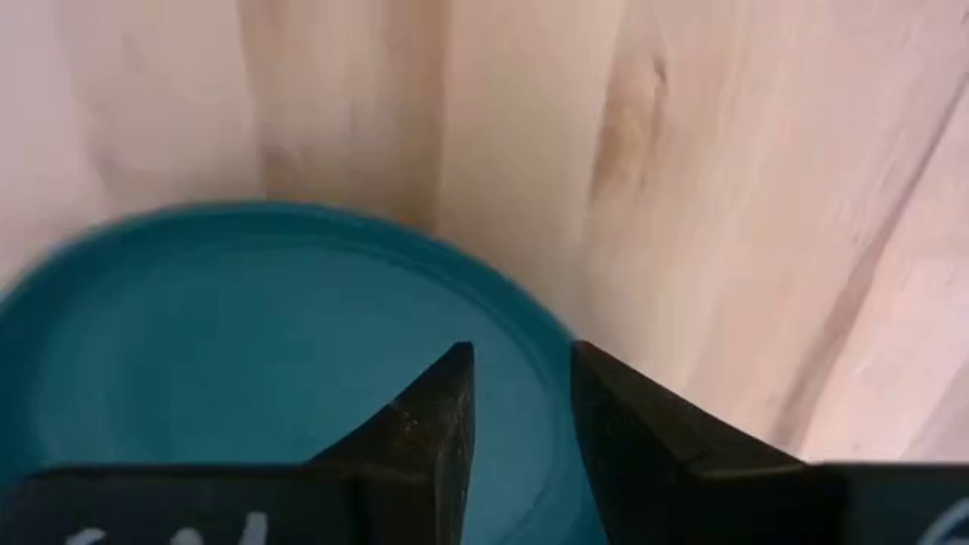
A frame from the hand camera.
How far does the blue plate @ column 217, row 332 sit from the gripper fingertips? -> 9.6 centimeters
